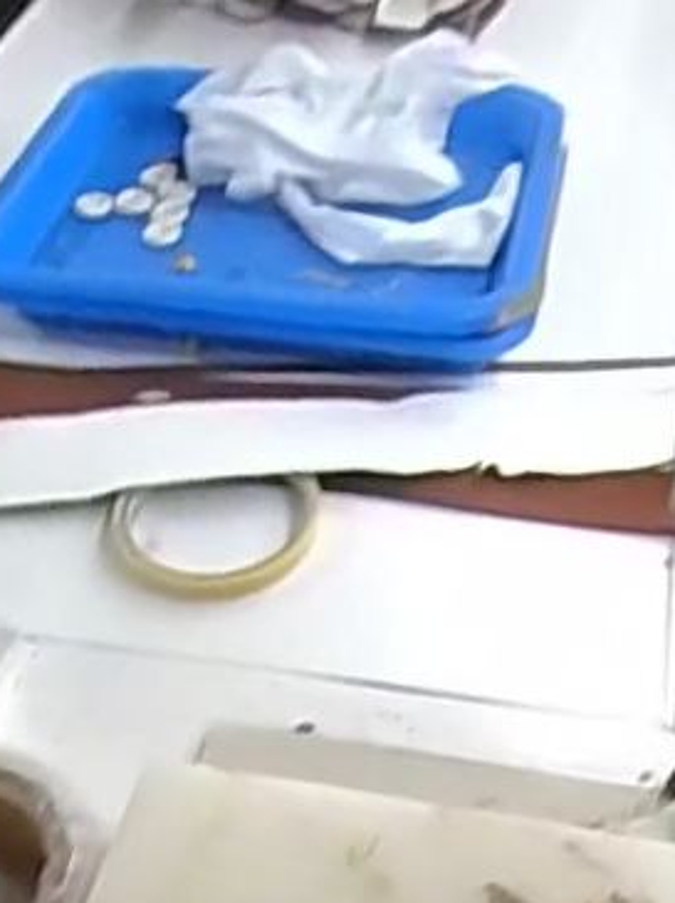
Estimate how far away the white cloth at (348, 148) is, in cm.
75.3
